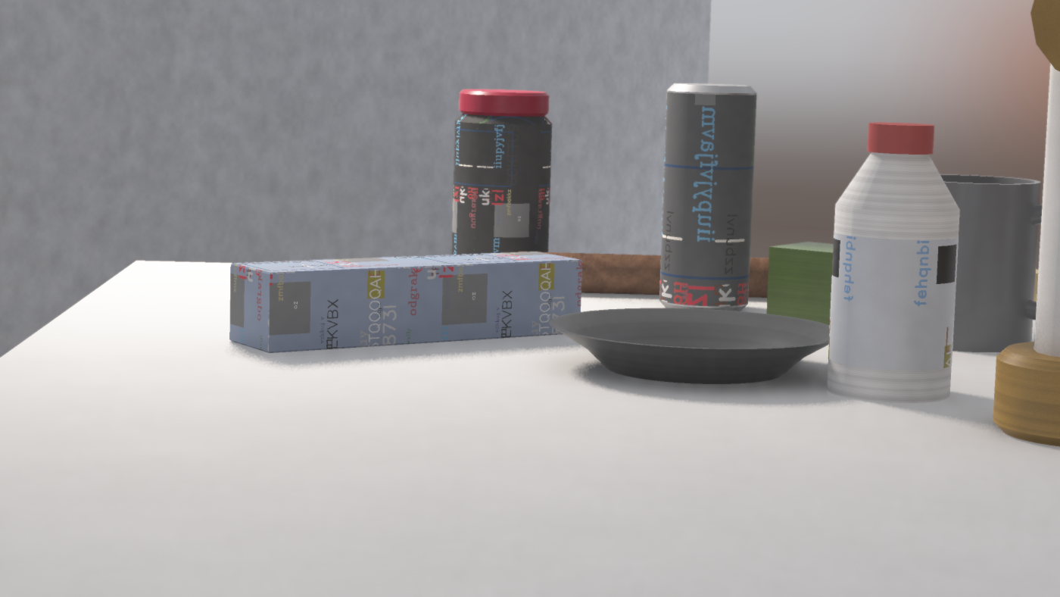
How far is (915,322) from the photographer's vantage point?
97.3 cm

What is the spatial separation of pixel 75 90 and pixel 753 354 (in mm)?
3616

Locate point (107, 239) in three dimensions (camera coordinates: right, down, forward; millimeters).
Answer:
(-892, -125, 4541)

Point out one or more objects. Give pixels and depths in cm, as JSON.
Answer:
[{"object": "can", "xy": [707, 196], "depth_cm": 125.8}, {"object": "plate", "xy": [694, 335], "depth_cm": 110.6}]

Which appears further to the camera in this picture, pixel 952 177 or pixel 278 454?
pixel 952 177

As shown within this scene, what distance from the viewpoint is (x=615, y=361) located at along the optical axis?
102.5cm

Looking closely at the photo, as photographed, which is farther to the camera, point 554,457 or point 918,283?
point 918,283

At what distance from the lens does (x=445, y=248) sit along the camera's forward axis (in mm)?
5523

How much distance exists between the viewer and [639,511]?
29.13 inches

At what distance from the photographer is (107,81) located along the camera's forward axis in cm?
450.0

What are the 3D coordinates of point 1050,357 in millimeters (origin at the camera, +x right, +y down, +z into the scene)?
(215, 25, 889)

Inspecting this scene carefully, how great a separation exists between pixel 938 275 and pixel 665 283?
322 millimetres

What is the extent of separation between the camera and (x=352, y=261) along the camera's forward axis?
1124 millimetres

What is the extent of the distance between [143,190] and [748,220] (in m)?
3.481

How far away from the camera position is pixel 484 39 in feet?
18.298

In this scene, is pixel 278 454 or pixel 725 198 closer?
pixel 278 454

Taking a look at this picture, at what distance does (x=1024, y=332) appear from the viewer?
1.156 m

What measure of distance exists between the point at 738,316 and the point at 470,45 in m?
4.471
